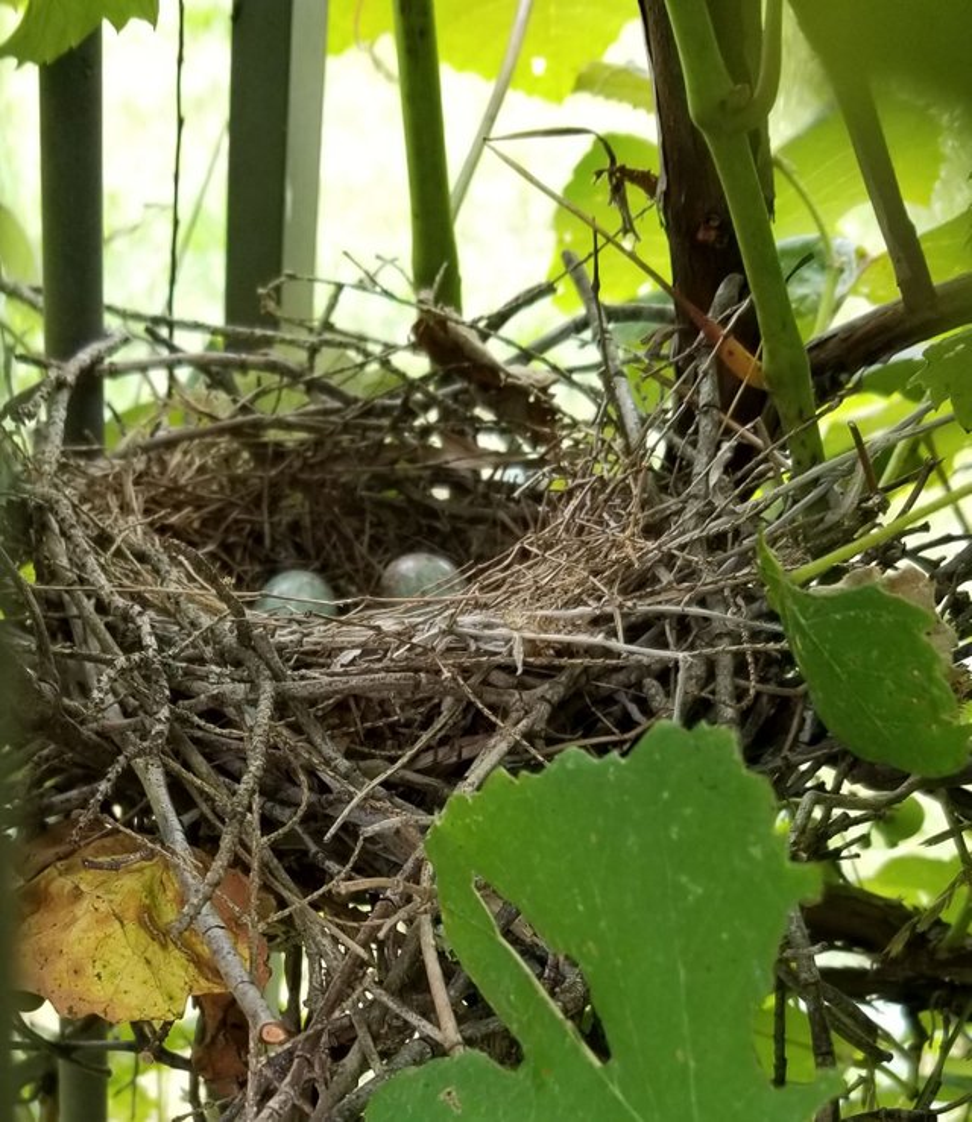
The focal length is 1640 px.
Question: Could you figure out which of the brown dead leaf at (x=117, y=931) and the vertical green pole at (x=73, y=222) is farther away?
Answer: the vertical green pole

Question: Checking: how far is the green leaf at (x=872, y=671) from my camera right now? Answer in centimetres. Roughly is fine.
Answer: about 36 cm

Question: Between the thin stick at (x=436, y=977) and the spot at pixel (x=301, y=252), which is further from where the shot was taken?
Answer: the spot at pixel (x=301, y=252)

